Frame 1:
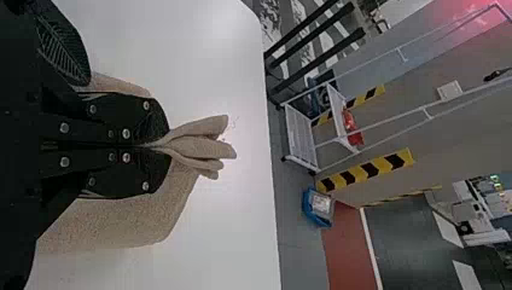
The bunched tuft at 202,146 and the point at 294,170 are 6.7 ft apart.
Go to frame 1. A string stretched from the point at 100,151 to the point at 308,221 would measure 6.8 ft.
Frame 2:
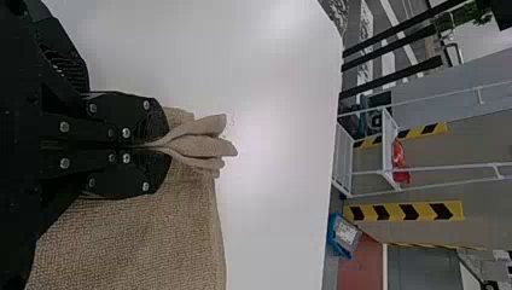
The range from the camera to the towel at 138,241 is 0.7 ft.
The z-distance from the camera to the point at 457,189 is 5.4 ft.
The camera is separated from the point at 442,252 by 14.1 ft.
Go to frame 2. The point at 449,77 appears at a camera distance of 6.9 ft.
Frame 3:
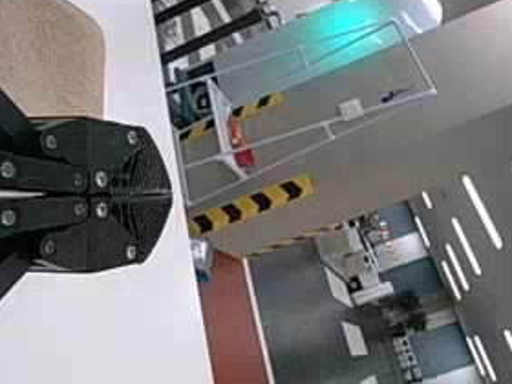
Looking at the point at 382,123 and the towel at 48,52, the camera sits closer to the towel at 48,52.
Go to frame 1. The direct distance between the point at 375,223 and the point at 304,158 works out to 5.0 ft.
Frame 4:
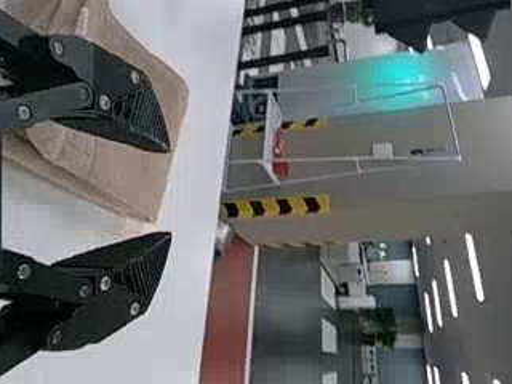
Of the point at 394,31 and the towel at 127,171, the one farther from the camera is the point at 394,31.
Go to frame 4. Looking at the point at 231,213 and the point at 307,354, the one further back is the point at 307,354.
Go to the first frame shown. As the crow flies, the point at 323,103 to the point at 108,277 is 8.2 ft.
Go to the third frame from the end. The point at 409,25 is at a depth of 5.5 ft.
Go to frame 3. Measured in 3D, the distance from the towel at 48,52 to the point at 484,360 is 42.9 ft.
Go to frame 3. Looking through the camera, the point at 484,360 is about 34.5 ft away.
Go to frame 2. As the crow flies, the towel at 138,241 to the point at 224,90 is 0.7 ft.
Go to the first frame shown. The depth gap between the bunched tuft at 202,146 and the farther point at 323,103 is 7.8 ft.
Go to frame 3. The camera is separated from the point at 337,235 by 23.4 ft.
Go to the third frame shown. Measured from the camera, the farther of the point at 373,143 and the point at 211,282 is the point at 211,282.
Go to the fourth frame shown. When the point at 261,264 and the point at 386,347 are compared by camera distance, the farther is the point at 386,347.
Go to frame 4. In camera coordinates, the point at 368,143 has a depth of 7.5 ft.
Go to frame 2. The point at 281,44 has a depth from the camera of 1.6 ft.
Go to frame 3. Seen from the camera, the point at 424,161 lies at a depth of 7.5 ft.
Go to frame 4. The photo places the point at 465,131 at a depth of 6.8 ft.
